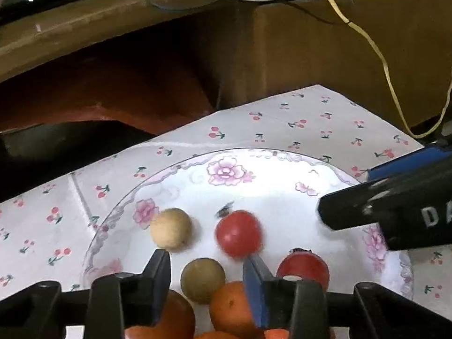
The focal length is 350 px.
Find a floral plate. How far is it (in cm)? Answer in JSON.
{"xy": [301, 178], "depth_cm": 23.2}
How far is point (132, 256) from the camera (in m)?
0.21
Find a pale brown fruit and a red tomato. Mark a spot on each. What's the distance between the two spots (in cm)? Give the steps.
Pale brown fruit: pixel (171, 229), depth ≈ 21.1 cm
Red tomato: pixel (239, 234), depth ≈ 20.4 cm
Difference across the image ≈ 4.1 cm
Depth difference = 21.1 - 20.4 = 0.7 cm
Total distance = sqrt(difference across the image^2 + depth difference^2) = sqrt(4.1^2 + 0.7^2) = 4.2 cm
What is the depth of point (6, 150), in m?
0.35
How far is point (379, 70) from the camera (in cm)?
41.3
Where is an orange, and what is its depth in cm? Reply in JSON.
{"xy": [232, 311], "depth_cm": 16.0}
